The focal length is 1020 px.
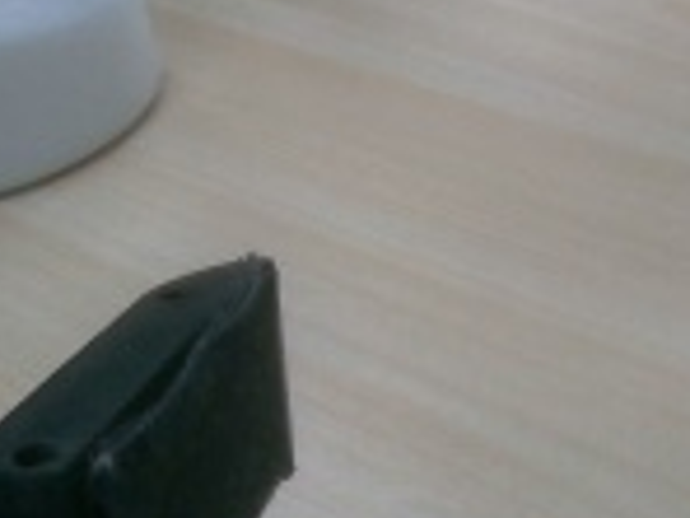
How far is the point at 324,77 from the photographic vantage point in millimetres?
258

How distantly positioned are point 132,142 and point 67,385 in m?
0.18

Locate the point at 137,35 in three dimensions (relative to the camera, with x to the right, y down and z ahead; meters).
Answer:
(-0.045, -0.051, 0.246)

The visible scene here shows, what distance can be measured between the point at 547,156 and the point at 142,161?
91 mm

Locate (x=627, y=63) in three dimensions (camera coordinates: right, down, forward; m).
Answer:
(0.069, -0.048, 0.240)

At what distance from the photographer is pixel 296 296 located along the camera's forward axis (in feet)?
0.65

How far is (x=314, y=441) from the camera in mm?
172

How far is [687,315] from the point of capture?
0.575 ft

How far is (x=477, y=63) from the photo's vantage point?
0.25 metres

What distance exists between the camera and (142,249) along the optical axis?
8.59 inches

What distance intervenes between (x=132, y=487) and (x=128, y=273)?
5.78 inches

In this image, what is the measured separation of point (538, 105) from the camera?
23.3cm

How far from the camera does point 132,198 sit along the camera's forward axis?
23.3 centimetres

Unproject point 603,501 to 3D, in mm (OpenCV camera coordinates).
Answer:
(39, 37, 151)

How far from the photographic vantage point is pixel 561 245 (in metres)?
0.20

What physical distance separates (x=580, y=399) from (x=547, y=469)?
1.5cm

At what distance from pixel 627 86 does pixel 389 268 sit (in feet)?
0.26
